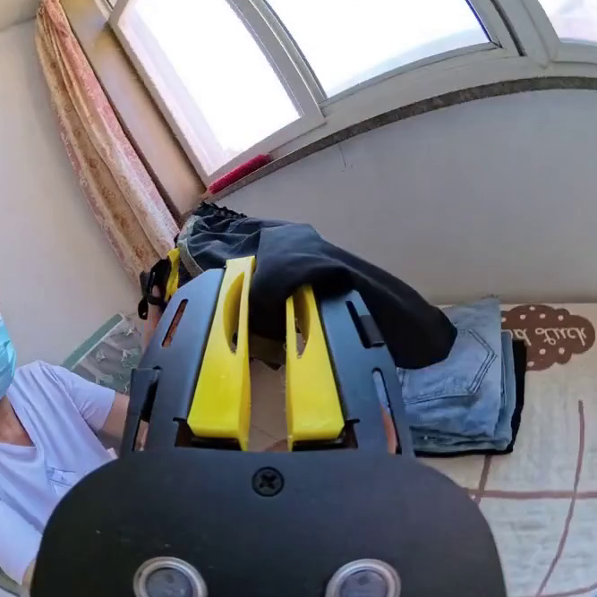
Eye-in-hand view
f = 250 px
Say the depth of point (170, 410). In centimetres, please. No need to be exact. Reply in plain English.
The camera sees point (170, 410) at a depth of 6 centimetres.
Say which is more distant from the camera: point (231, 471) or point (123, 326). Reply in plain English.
Ranking point (231, 471) and point (123, 326) by depth, the farther comes out as point (123, 326).
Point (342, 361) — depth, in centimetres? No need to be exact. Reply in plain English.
Relative to the camera, point (342, 361) sits at a depth of 8 centimetres.
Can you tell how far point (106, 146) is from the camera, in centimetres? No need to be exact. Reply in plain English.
The depth of point (106, 146) is 76 centimetres.
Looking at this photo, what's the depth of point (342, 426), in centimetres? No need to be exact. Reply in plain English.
The range from the camera to point (342, 426) is 6 centimetres.
